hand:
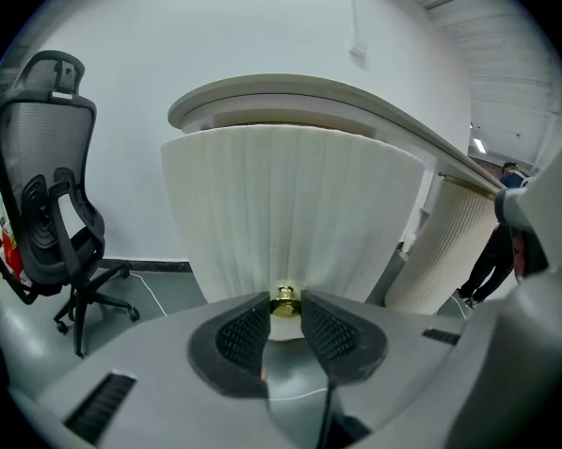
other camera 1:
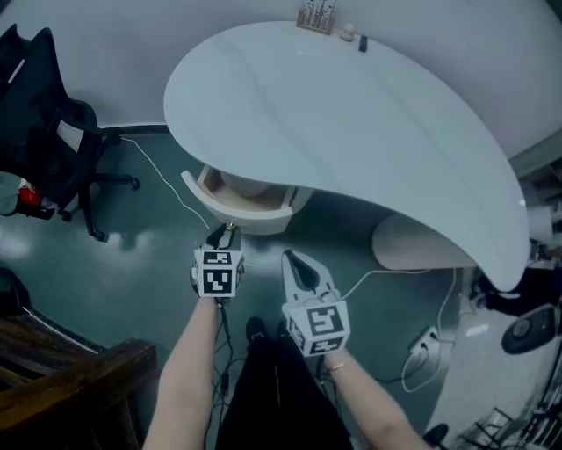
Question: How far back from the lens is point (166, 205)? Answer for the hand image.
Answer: Around 60.1 centimeters

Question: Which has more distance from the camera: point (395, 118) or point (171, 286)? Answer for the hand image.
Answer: Point (171, 286)

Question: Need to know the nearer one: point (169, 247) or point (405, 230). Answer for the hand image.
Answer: Point (169, 247)

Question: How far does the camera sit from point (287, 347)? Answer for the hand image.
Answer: Around 47.8 centimeters

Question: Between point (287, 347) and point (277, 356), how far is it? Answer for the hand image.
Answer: Around 5.6 centimeters

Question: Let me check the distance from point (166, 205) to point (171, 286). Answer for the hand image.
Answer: Around 49.4 centimeters

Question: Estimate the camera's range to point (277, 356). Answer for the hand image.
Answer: Around 44.7 centimeters

